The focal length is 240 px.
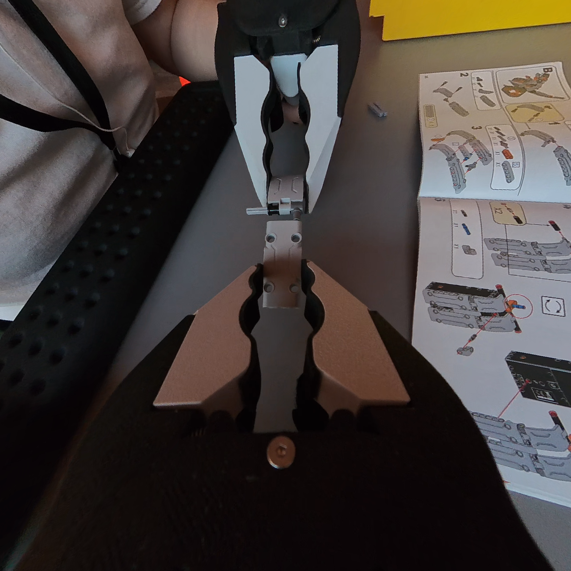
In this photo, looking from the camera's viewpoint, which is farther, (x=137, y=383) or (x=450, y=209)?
(x=450, y=209)

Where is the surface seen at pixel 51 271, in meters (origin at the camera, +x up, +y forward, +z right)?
(0.013, 0.211, -0.206)

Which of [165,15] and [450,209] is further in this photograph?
[165,15]

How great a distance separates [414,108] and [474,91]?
0.058 m

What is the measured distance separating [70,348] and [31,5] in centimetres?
24.3

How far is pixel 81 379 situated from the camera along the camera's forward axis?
0.554ft

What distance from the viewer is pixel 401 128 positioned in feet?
0.776

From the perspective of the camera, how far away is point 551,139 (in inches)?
7.09

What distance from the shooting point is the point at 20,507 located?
0.472 ft

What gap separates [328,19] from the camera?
0.148m

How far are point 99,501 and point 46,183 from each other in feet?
0.845

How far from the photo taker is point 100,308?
0.184 m

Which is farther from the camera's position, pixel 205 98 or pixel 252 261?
pixel 205 98

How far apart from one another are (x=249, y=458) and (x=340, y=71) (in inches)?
8.09

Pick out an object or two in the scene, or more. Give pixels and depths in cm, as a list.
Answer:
- yellow box (463, 18): 27.1 cm
- black perforated mat (77, 262): 20.8 cm
- open instruction booklet (494, 247): 16.4 cm

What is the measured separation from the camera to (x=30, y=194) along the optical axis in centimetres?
19.2

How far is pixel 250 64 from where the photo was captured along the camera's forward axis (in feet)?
0.524

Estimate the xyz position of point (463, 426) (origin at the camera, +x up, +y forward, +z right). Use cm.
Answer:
(-3.4, 5.8, 4.3)
